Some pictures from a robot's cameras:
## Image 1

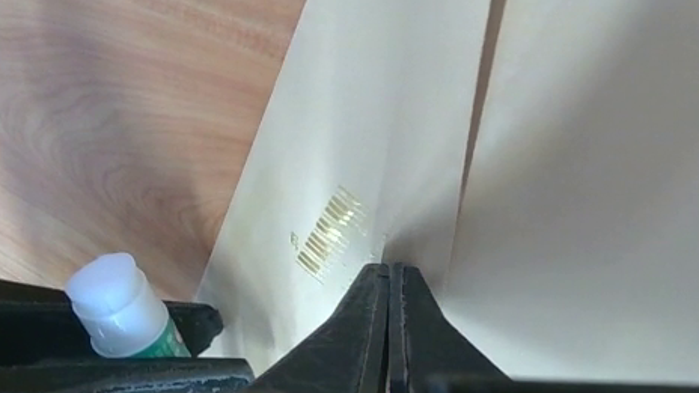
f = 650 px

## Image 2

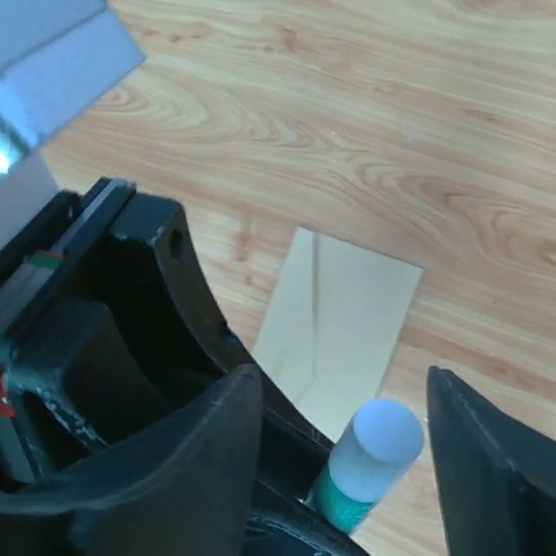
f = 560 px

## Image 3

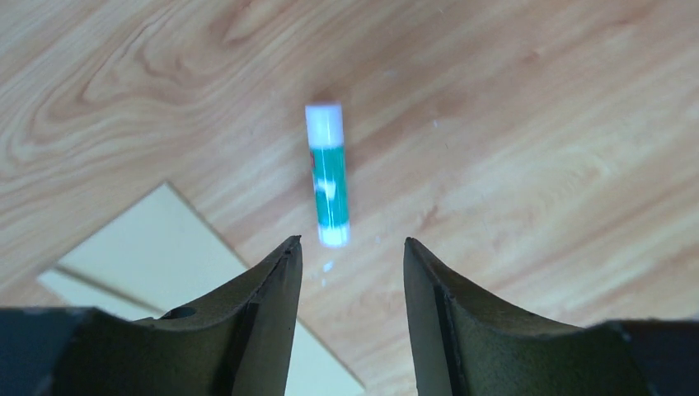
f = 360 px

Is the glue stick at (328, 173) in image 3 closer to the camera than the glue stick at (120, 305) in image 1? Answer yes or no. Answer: No.
